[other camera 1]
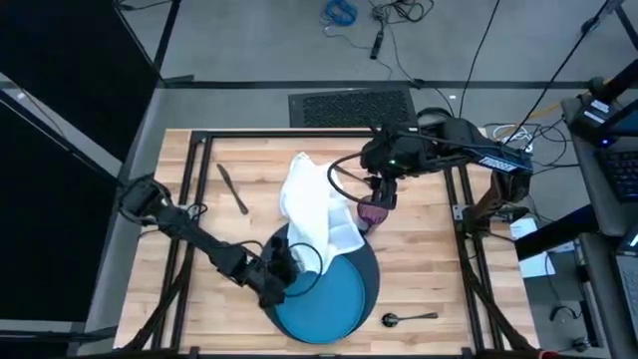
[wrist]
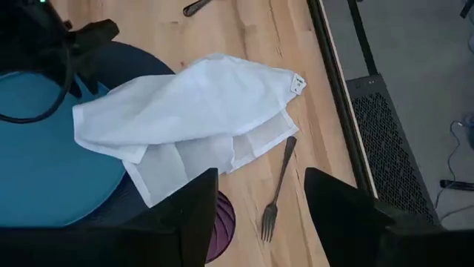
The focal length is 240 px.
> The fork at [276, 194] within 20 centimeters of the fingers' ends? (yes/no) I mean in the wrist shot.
no
